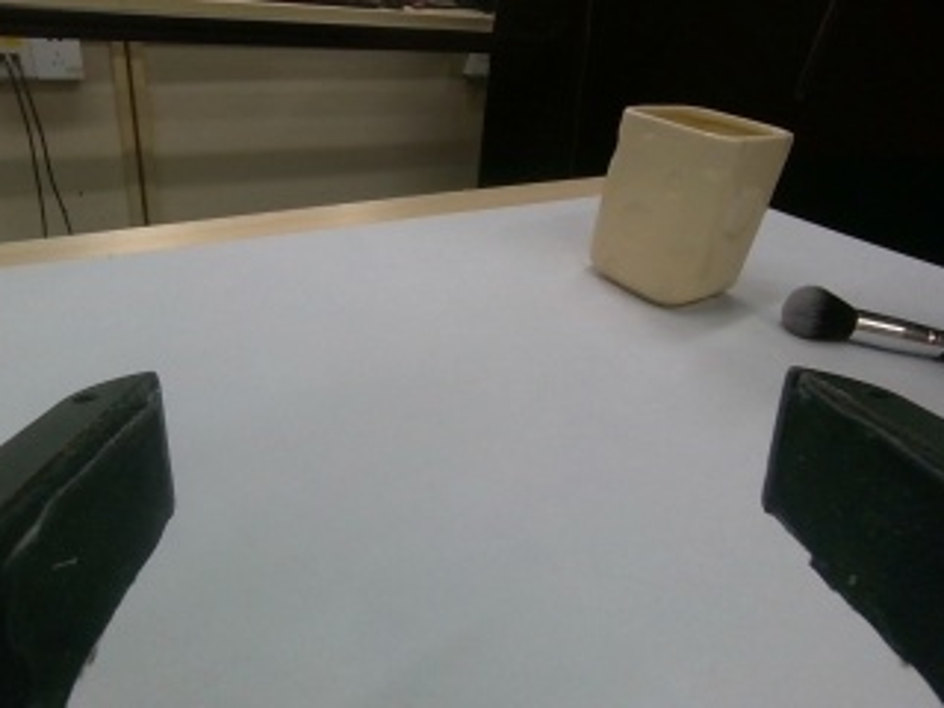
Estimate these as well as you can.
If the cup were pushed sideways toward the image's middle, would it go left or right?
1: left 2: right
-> 1
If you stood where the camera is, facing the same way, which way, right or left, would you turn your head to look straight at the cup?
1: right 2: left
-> 1
